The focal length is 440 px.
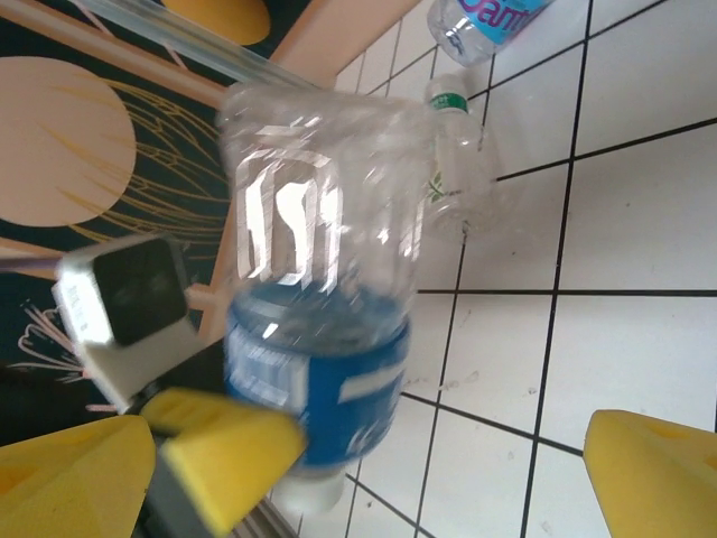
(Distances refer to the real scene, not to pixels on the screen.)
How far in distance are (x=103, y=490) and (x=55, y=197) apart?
721mm

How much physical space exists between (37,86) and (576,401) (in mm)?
799

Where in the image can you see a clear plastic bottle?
(319,336)

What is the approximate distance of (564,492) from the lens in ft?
0.89

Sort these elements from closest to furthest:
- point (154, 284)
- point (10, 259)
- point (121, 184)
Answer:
point (154, 284), point (10, 259), point (121, 184)

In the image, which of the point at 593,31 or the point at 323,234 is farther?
the point at 593,31

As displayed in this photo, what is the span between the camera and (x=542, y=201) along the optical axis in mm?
338

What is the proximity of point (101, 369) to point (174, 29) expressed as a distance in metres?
0.72

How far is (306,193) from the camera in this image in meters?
0.12

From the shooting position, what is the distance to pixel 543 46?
377mm

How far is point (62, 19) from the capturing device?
2.176 feet

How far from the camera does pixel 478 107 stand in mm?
432

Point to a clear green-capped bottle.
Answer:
[459,157]

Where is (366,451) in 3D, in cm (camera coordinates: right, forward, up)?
(0.3, 15.2, -6.1)

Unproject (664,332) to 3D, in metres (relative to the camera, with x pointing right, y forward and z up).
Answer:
(0.171, 0.244, -0.033)

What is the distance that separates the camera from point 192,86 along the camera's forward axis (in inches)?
29.82

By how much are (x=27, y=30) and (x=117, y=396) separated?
71.6 cm

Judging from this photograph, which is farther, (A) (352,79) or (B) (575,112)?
(A) (352,79)

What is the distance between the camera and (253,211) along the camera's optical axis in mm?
132
